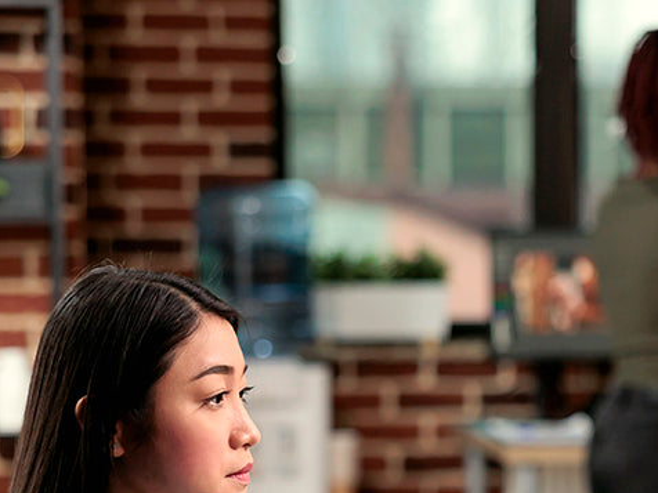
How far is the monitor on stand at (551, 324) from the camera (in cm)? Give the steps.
Opposite edges: (548, 231), (548, 417)
Real span ≈ 37.8 cm
Apparent span = 417 - 231 = 186 px
Focal length ≈ 4080 px
Depth = focal length × real span / apparent span = 4080 × 37.8 / 186 = 829.2 cm
